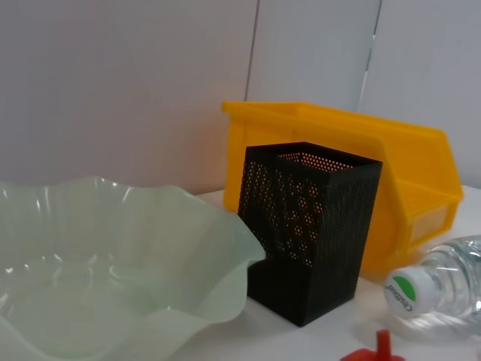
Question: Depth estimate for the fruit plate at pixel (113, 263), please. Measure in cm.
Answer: 35.0 centimetres

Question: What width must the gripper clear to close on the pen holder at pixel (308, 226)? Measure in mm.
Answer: 90 millimetres

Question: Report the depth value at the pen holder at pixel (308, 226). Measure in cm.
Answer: 29.2 centimetres

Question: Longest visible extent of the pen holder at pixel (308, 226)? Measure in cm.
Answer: 13.4 centimetres

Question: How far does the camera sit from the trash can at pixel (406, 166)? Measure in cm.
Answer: 48.1 centimetres

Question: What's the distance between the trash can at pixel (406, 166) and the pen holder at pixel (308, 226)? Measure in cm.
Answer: 23.4 centimetres

